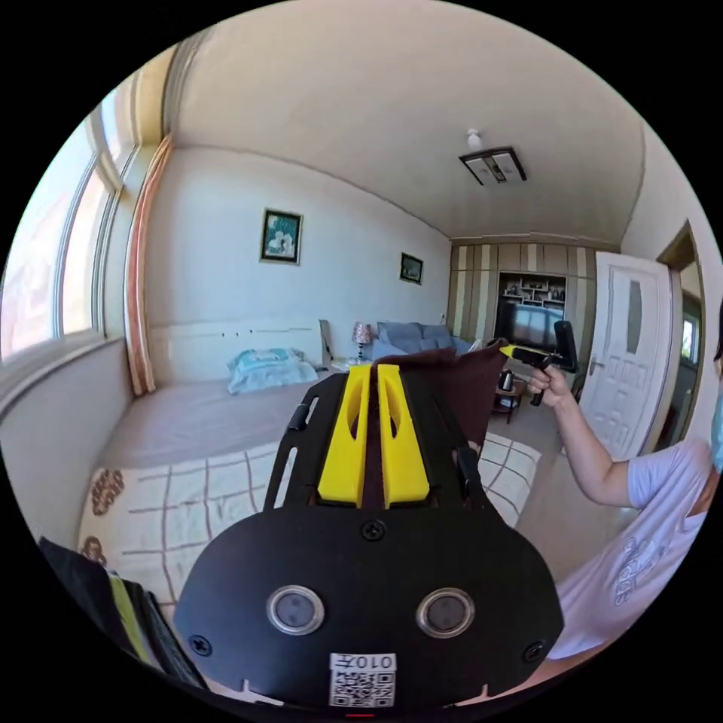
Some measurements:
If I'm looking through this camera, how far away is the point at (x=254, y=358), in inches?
70.3 inches

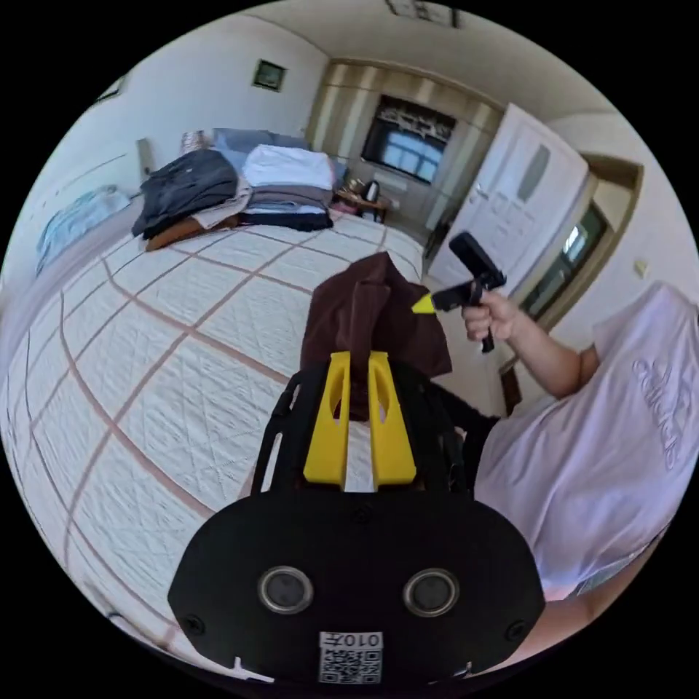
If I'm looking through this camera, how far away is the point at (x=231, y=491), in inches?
6.2 inches

